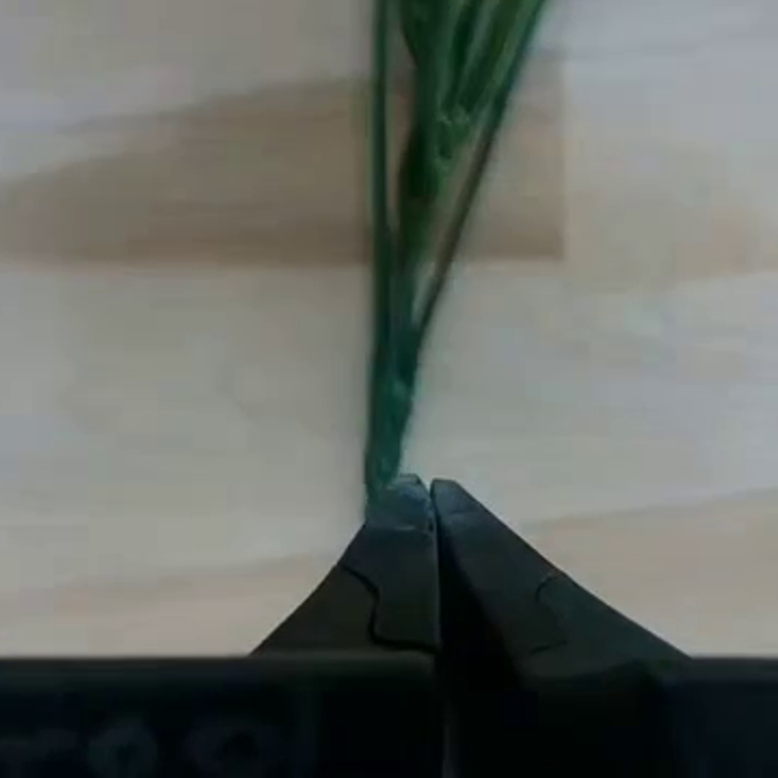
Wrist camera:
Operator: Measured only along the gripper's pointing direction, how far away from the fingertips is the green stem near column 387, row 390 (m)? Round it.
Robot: 0.02 meters
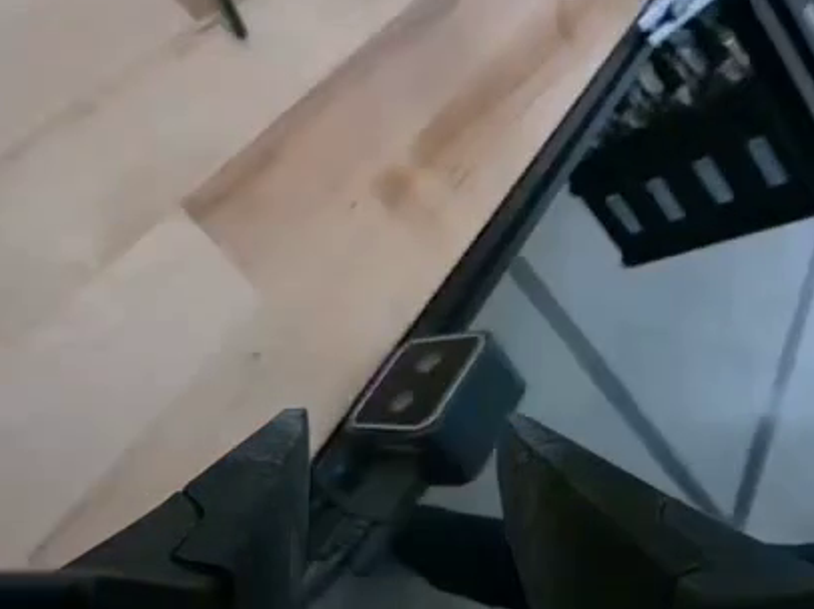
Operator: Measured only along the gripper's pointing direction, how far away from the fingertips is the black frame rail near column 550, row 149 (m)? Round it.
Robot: 0.25 meters
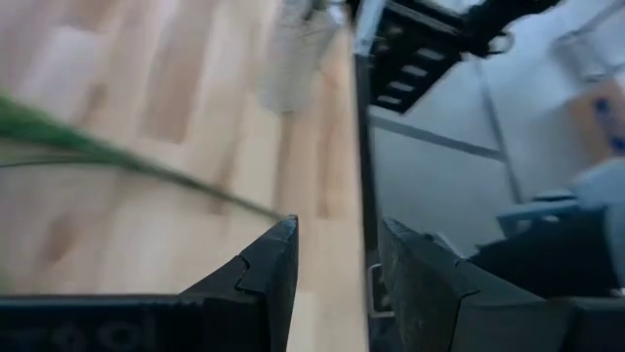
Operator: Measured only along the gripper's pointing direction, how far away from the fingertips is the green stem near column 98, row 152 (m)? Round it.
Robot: 0.15 meters
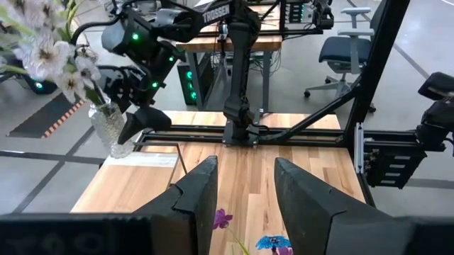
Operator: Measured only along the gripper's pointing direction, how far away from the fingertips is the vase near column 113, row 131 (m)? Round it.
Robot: 0.31 meters
